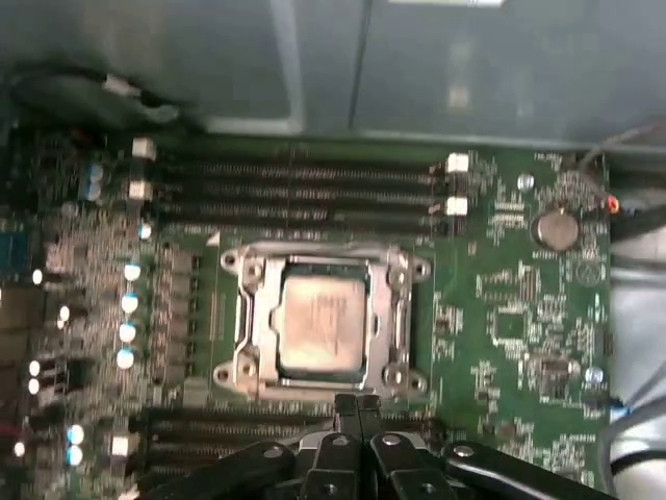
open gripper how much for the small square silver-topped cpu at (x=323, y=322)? Around 0.040 meters across.
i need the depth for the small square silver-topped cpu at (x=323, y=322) 0.194 meters or so.
